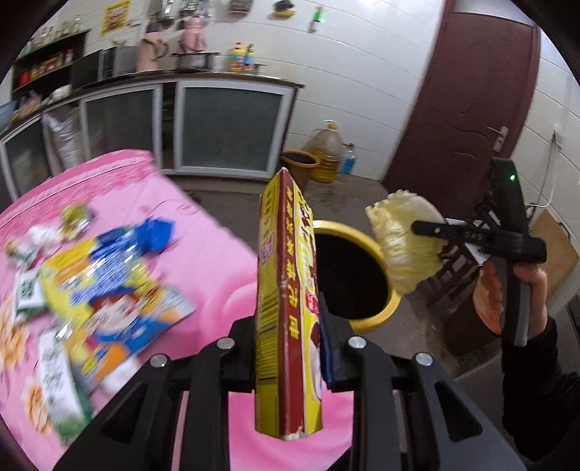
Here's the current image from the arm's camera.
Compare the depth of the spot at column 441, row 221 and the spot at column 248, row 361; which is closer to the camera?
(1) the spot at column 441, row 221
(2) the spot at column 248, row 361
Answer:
(2) the spot at column 248, row 361
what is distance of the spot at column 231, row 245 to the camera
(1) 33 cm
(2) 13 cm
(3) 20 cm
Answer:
(1) 33 cm
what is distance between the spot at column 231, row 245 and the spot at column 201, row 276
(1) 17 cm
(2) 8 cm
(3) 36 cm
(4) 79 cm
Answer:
(2) 8 cm
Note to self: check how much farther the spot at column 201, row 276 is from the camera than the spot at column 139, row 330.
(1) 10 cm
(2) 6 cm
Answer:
(1) 10 cm
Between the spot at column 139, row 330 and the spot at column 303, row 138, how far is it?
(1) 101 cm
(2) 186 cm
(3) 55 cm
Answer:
(2) 186 cm
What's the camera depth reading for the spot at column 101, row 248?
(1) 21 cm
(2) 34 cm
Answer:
(1) 21 cm
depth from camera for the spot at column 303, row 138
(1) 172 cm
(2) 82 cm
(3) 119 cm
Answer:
(1) 172 cm
